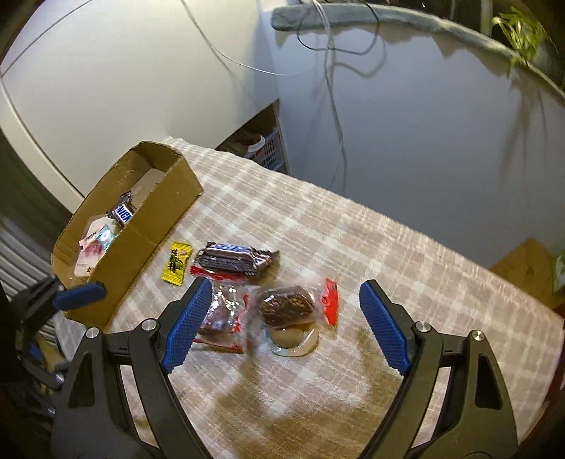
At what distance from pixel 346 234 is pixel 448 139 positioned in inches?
17.70

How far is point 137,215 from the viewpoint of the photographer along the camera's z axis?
19.6cm

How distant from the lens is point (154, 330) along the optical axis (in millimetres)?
65

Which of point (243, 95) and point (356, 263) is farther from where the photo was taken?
point (243, 95)

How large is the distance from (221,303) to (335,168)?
69.4 centimetres

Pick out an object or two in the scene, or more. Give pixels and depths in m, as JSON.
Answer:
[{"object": "dark chocolate bar", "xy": [233, 261], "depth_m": 0.188}, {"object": "cardboard box", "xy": [155, 226], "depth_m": 0.226}, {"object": "yellow candy", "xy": [177, 263], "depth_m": 0.216}, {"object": "table", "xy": [388, 247], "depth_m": 0.194}, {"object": "basket", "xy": [268, 152], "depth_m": 0.787}]

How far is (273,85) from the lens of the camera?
60.5 cm

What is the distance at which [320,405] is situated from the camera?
13.0 centimetres

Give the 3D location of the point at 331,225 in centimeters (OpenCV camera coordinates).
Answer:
(4.8, 0.3, 21.9)

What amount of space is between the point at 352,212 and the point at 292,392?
184 mm

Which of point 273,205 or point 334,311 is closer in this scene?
point 334,311

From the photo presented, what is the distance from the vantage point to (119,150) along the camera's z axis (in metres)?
0.335

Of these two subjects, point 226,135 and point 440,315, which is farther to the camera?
point 226,135

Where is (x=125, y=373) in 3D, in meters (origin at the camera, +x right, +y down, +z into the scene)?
(-0.182, 0.173, 0.154)

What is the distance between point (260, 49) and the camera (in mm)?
481

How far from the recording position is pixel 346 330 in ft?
0.533

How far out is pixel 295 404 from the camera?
134mm

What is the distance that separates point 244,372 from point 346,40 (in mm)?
632
